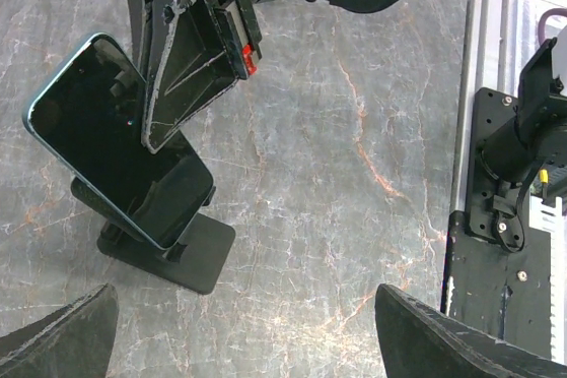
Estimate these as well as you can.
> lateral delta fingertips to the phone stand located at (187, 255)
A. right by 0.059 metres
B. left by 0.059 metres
B.
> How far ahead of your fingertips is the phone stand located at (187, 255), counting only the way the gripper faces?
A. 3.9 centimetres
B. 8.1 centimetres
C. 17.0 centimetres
C.
